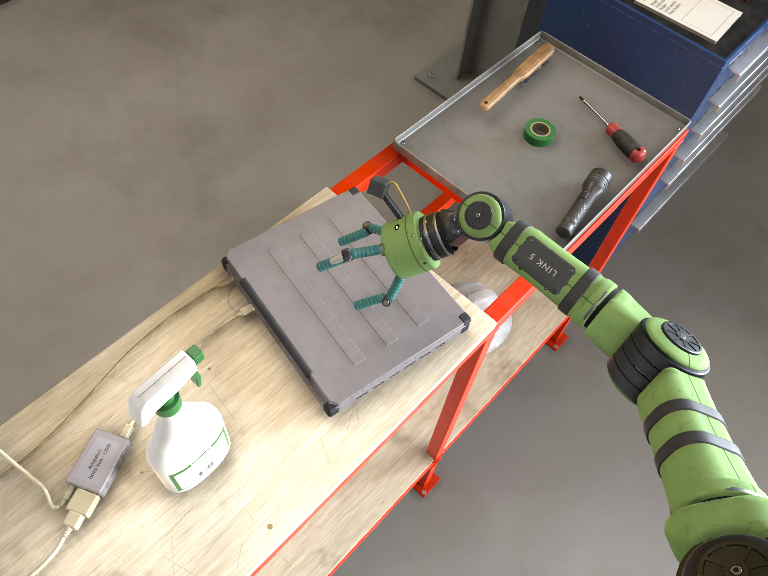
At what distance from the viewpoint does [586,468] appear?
6.441ft

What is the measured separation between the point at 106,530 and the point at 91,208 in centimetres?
169.4

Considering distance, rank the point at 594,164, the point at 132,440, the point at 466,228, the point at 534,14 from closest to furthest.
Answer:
1. the point at 466,228
2. the point at 132,440
3. the point at 594,164
4. the point at 534,14

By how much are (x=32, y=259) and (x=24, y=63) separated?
982mm

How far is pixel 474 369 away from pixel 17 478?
2.467 feet

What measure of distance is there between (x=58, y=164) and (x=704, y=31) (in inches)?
83.17

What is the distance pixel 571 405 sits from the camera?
2067mm

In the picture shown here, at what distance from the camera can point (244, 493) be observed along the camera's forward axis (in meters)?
0.926

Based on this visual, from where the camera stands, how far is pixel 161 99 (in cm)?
263.8

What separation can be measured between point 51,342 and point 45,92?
1124mm

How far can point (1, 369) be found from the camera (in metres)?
1.996

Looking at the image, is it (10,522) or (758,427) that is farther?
(758,427)

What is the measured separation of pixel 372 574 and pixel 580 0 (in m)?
1.544

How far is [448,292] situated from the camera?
112.5 cm

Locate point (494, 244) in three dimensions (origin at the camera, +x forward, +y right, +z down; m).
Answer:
(0.858, 0.141, -0.056)

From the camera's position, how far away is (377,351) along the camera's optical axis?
101.2 cm

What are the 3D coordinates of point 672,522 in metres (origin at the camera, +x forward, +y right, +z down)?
(0.585, 0.251, 0.204)

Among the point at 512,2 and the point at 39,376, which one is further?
the point at 512,2

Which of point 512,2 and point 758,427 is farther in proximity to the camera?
point 512,2

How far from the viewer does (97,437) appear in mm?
930

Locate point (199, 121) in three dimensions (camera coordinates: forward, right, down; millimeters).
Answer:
(2590, -712, -643)

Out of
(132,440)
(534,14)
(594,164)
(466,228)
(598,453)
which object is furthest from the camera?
(534,14)

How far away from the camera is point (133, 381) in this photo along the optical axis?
1.001m
